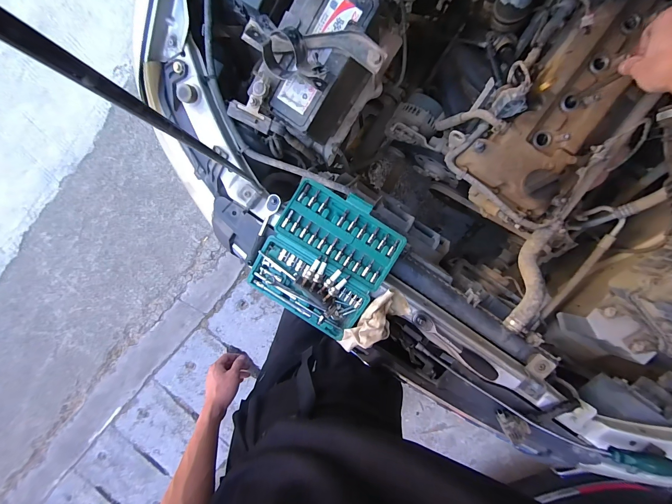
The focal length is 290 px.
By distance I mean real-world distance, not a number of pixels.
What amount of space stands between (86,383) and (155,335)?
664 millimetres

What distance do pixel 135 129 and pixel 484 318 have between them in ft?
6.54

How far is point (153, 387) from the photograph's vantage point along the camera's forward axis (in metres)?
1.92

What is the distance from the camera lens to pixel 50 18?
1501 mm

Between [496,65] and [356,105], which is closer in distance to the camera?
[496,65]

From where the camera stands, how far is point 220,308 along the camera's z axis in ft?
5.67

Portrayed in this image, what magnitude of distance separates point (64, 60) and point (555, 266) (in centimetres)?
126.1

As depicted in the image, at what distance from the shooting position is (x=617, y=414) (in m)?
0.61

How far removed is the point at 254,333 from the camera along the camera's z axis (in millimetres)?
1727

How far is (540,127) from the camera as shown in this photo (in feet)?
1.89

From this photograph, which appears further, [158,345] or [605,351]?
[158,345]

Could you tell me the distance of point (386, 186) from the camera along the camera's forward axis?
1.02 metres

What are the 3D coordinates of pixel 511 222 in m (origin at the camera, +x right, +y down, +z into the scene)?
(0.386, -0.065, 0.646)

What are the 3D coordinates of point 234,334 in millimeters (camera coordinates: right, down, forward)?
(-606, 492, 1743)

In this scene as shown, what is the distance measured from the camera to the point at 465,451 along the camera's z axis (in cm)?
191.2

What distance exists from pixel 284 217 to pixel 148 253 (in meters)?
1.56

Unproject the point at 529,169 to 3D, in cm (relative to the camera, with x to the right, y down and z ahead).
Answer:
(38.0, -16.3, 57.6)

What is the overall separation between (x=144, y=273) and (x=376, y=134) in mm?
1584

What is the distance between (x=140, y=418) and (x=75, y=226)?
1326 mm

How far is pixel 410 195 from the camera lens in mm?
1494

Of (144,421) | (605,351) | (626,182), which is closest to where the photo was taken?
(605,351)

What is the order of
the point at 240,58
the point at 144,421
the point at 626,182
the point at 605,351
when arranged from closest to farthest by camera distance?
the point at 240,58
the point at 605,351
the point at 626,182
the point at 144,421
